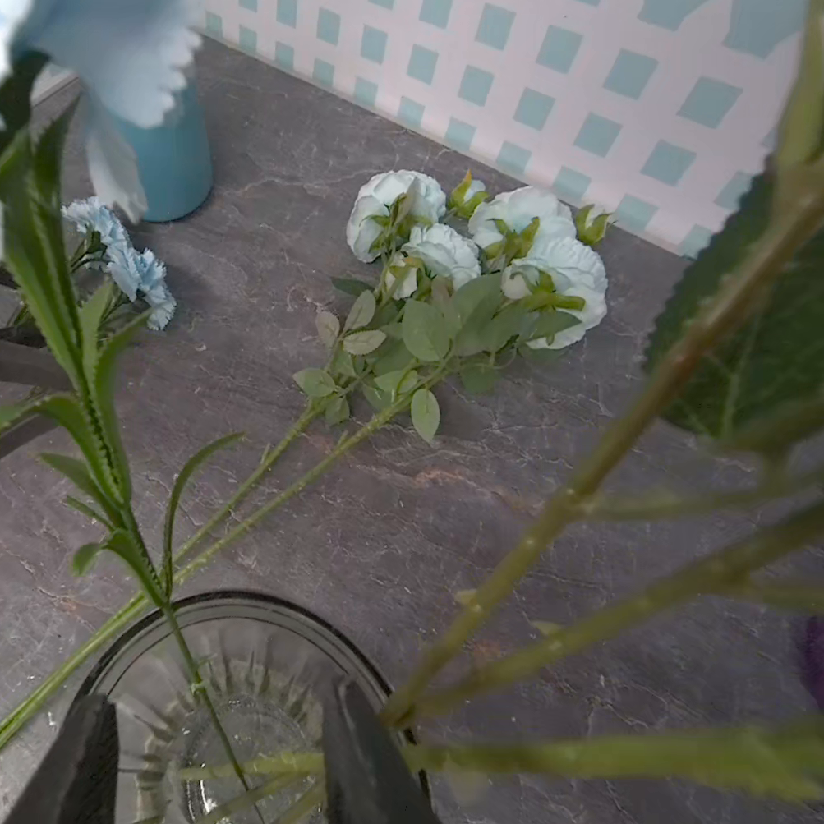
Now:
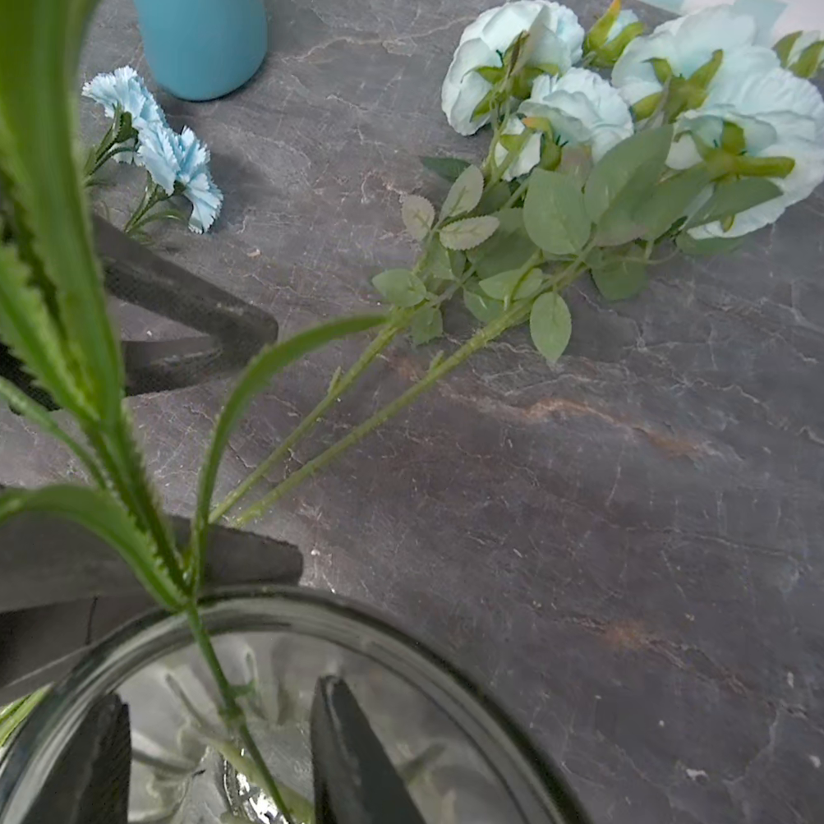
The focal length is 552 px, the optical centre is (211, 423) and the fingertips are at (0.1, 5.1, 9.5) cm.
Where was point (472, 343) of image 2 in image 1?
[369, 426]
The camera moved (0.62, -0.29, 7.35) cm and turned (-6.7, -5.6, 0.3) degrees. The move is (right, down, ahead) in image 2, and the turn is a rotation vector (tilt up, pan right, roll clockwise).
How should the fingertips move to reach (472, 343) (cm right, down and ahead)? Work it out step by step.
In image 1: (369, 426)
Lens distortion: small
With the camera's turn undone = (369, 426) rotated by (6.7, 5.6, -0.3) degrees = (430, 359)
Parallax in x = 430 - 472 = -42 px
Pixels from centre = 430 - 211 = 219 px
Depth = (focal length * move right - pixels from centre * move ahead) / parallax = (552 * 0.62 - 219 * 7.35) / (-42) = (342.24 - 1609.65) / (-42) = -1267.41 / (-42) = 30.2 cm
Right of the camera: about 14.3 cm
Down from the camera: about -4.1 cm
Offset = (right, down, depth) - fingertips = (14.3, -4.1, 30.2) - (0.1, 5.1, 9.5) = (14.2, -9.2, 20.7) cm
Between the fingers? no
